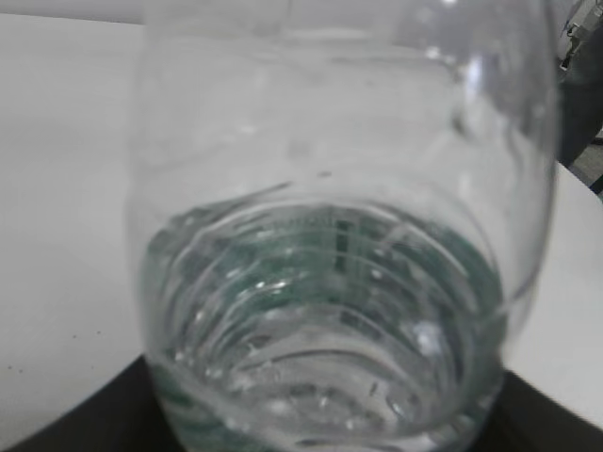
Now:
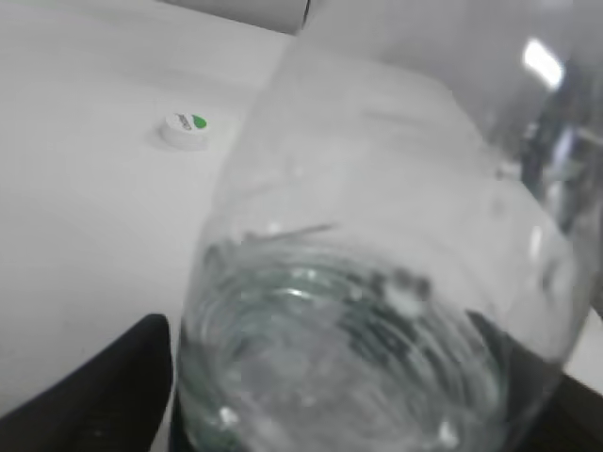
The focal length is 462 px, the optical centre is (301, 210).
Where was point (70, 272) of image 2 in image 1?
[64, 282]
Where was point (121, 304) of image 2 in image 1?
[118, 307]
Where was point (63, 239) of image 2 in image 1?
[55, 251]
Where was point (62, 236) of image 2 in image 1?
[54, 248]
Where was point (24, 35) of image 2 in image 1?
[4, 63]
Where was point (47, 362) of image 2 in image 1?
[46, 373]
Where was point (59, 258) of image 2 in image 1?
[52, 270]
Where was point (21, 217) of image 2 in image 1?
[10, 236]
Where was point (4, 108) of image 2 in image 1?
out of view
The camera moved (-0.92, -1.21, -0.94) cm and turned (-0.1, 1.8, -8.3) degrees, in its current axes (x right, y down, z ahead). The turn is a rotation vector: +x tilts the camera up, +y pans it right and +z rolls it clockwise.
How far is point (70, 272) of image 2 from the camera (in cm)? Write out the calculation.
Match in image 1: (64, 282)
Lens distortion: small
With the camera's turn undone = (64, 282) rotated by (0.1, -1.8, 8.3) degrees = (37, 246)
Disparity in x = 37 - 70 = -33 px
Pixels from centre = 37 - 301 = -264 px
Depth = (focal length * move right - pixels from centre * move ahead) / disparity = (462 * (-0.92) - (-264) * (-0.94)) / (-33) = (-425.04 - 248.16) / (-33) = -673.2 / (-33) = 20.4 cm
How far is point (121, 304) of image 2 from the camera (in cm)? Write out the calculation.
Match in image 1: (118, 307)
Lens distortion: small
With the camera's turn undone = (118, 307) rotated by (0.1, -1.8, 8.3) degrees = (89, 279)
Disparity in x = 89 - 121 = -32 px
Pixels from centre = 89 - 301 = -212 px
Depth = (focal length * move right - pixels from centre * move ahead) / disparity = (462 * (-0.92) - (-212) * (-0.94)) / (-32) = (-425.04 - 199.28) / (-32) = -624.32 / (-32) = 19.5 cm
